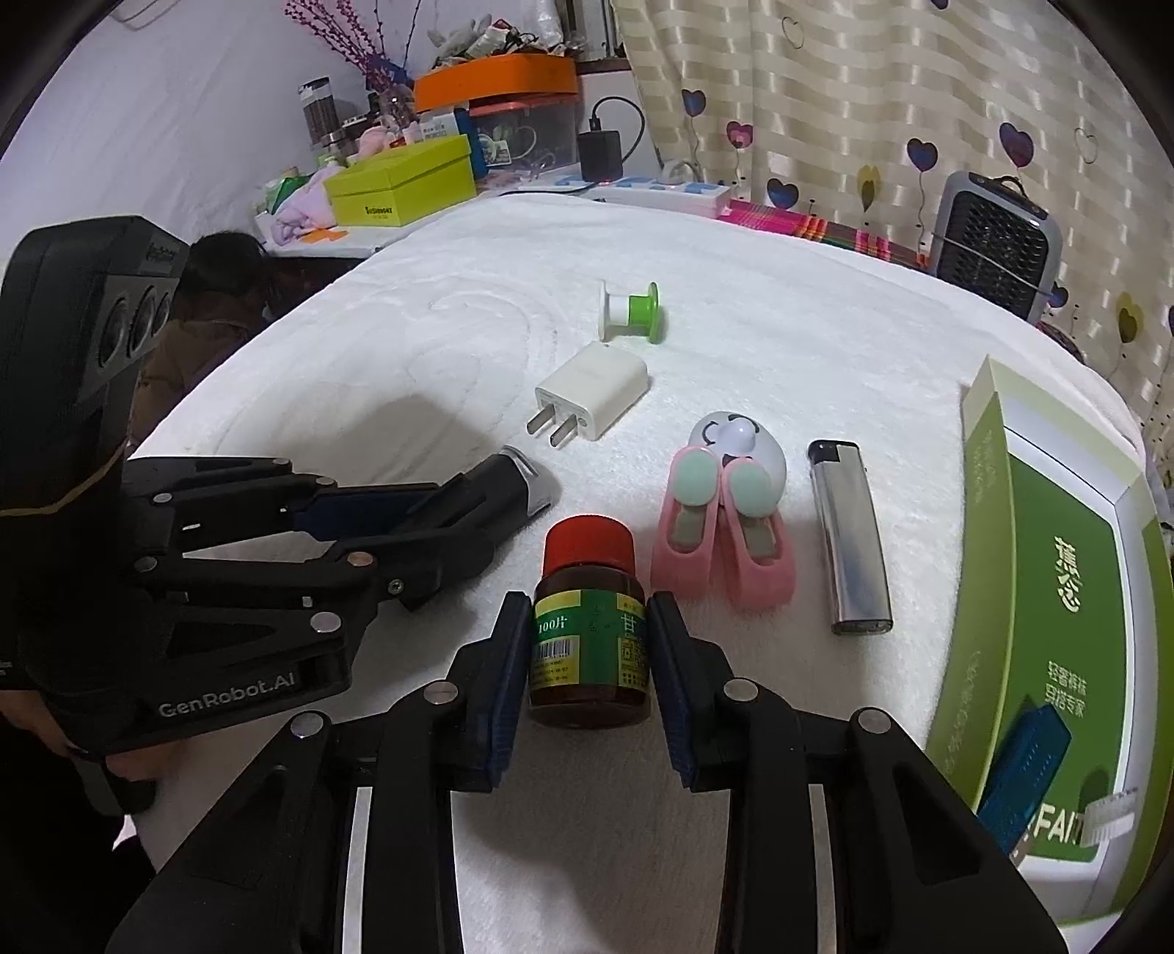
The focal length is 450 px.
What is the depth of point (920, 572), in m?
0.131
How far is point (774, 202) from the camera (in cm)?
50.3
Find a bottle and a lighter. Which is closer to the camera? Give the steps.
Bottle: at (589, 632), depth ≈ 10.1 cm
Lighter: at (852, 536), depth ≈ 13.4 cm
Compare the depths: 10.1 < 13.4
Closer to the camera: bottle
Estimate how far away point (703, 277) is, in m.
0.273
